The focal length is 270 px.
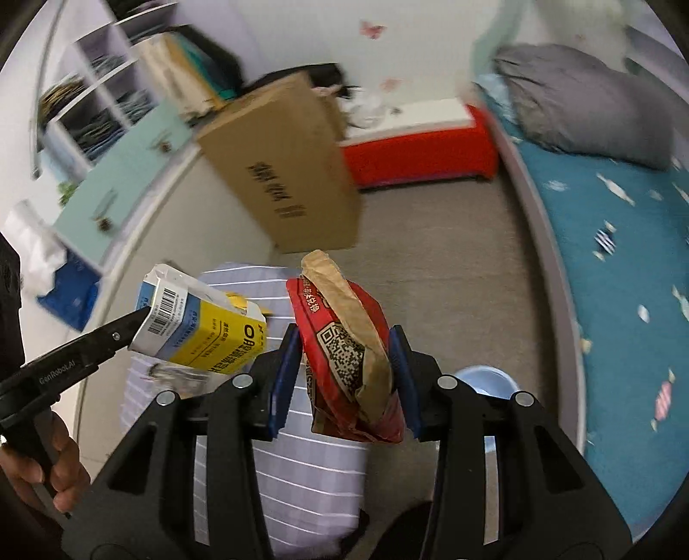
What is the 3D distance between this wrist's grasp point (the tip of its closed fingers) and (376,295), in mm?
1040

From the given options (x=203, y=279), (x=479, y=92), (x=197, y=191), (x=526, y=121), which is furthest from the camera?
(x=479, y=92)

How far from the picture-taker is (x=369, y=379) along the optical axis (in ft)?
0.299

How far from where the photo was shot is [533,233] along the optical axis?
75.2 cm

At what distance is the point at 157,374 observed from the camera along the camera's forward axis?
0.969 ft

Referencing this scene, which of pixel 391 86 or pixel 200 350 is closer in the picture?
pixel 200 350

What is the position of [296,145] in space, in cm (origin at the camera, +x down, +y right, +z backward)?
(-43.8, -18.3, -89.5)

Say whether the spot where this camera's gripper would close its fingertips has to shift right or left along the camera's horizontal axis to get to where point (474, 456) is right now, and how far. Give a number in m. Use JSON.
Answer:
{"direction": "right", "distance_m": 0.029}

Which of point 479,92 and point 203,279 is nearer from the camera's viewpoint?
point 203,279

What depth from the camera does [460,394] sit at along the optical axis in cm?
6.7

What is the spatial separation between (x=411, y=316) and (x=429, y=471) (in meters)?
0.622

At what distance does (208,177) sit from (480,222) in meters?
1.278

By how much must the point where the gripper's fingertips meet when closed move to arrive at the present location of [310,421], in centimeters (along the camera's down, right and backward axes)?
(15.4, -4.5, -15.3)

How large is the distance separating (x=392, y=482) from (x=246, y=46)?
2109 millimetres

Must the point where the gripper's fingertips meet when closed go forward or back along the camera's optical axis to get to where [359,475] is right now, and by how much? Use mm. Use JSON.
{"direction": "forward", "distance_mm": 104}

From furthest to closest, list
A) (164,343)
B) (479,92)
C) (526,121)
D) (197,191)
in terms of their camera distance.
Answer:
(479,92), (197,191), (526,121), (164,343)

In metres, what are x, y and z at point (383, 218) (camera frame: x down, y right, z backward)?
(-0.251, 0.195, -1.397)

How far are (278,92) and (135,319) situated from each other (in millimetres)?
892

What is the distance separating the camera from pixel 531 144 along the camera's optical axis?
0.767 meters

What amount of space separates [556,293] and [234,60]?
174.0cm

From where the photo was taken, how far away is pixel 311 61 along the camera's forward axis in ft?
3.739

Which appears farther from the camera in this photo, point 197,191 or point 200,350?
point 197,191

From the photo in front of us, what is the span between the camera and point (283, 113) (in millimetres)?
770

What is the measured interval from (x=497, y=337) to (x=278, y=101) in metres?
1.147

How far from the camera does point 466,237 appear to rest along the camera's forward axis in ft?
3.793

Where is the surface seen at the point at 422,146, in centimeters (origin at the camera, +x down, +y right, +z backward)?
(-57.6, 37.0, -116.6)

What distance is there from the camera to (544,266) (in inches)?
26.22
